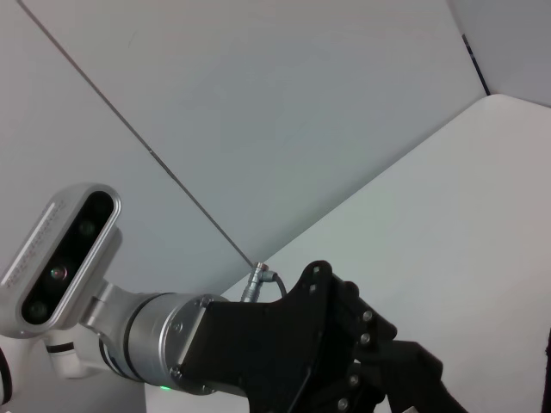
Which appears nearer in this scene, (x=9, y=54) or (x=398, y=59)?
(x=9, y=54)

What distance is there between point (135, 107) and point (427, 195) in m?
0.365

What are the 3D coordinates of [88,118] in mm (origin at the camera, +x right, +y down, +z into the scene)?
(-226, -105, 615)

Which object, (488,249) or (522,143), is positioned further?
(522,143)

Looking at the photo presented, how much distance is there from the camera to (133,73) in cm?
60.9

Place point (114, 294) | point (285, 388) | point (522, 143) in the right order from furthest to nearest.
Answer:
point (522, 143)
point (114, 294)
point (285, 388)

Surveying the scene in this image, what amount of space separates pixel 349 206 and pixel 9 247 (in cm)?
43.4

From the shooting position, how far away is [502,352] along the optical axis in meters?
0.431

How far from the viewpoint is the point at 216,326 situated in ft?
0.951

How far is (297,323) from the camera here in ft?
0.787

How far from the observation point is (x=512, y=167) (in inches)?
23.07

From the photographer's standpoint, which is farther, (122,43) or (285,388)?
(122,43)

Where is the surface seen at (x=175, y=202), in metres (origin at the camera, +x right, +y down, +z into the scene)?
(-0.141, -0.007, 0.691)

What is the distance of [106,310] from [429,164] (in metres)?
0.475

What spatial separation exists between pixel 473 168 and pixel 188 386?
0.454 m

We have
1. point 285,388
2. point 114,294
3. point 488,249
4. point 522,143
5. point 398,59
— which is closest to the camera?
point 285,388

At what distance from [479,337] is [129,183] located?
44.2 centimetres

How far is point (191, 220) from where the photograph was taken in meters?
0.709

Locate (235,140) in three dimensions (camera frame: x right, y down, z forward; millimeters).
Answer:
(-60, -88, 680)

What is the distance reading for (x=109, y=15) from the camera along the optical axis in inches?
22.73

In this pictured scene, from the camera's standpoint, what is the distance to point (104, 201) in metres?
0.314

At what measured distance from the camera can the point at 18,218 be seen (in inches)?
25.19

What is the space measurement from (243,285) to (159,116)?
245 millimetres
